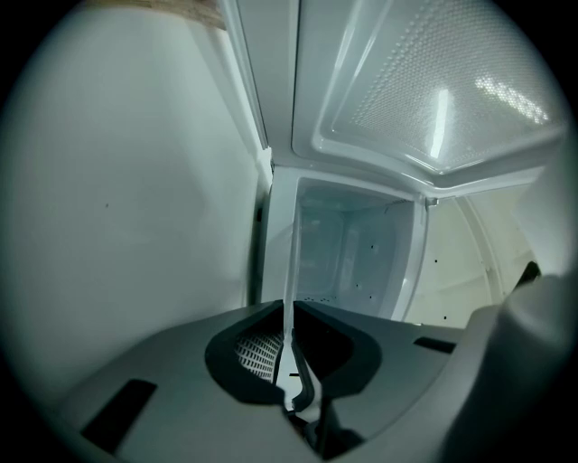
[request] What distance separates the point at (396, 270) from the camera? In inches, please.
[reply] 7.0 in
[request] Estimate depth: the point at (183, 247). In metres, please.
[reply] 0.051 m
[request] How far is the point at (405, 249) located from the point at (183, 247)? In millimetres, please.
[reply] 248 mm
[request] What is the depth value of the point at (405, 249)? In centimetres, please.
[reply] 16.7 cm
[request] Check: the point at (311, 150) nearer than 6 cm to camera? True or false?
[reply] false
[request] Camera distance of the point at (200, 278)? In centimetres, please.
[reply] 6.5 cm
